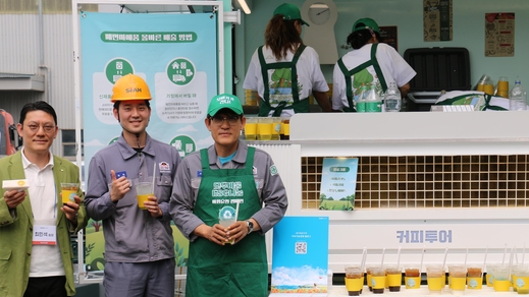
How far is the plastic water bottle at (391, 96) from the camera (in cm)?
564.5
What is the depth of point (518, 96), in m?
5.770
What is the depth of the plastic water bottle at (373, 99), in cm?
495.3
